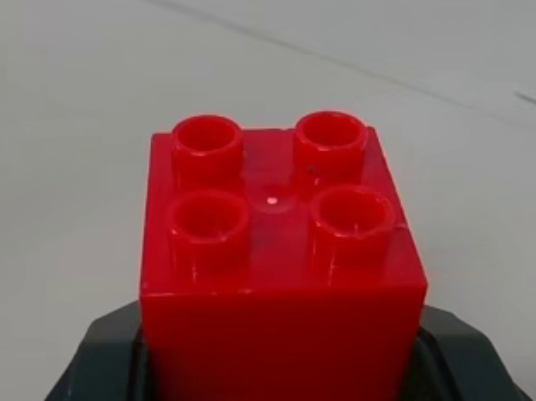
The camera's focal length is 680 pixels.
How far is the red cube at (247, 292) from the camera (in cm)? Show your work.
Actual span ≈ 3.0 cm
Edges: (140, 297), (424, 286)
Span in the image = √((424 - 140)² + (297 - 286)²) = 284 px
Distance = focal length × actual span / span in the image = 680 × 3.0 / 284 = 7.2 cm
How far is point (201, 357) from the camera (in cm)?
7.6
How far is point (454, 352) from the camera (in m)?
0.072
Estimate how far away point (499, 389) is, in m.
0.067
